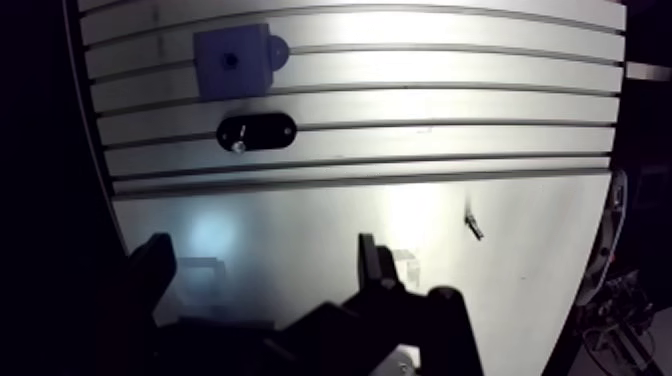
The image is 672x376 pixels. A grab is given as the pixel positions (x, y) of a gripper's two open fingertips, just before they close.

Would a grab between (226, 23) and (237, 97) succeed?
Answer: Yes

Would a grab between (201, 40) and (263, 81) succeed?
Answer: No

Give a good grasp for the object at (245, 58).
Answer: [[235, 97], [237, 21]]

